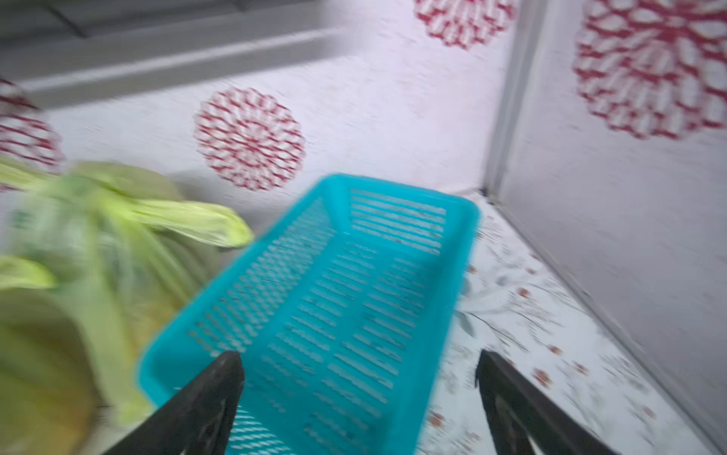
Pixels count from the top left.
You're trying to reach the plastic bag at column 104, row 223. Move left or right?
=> left
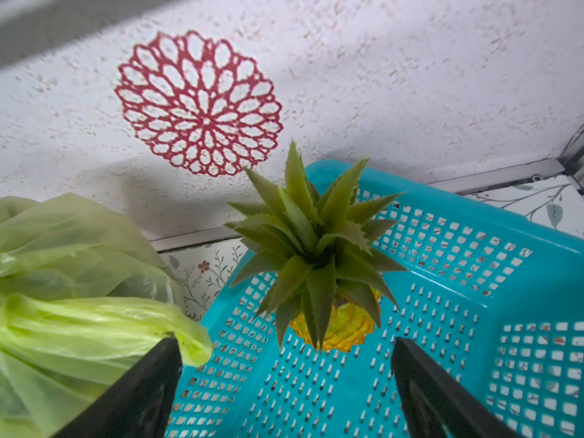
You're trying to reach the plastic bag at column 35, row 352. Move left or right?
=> left
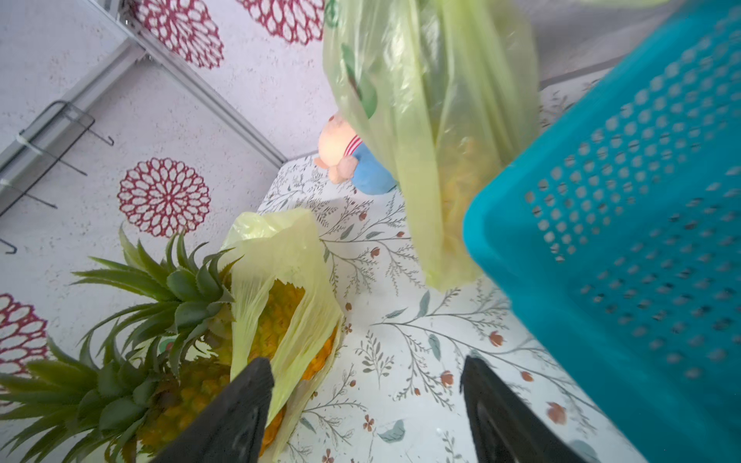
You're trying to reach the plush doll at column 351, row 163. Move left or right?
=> left
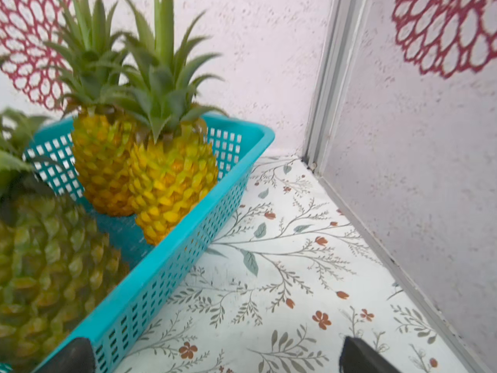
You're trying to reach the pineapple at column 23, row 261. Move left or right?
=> left
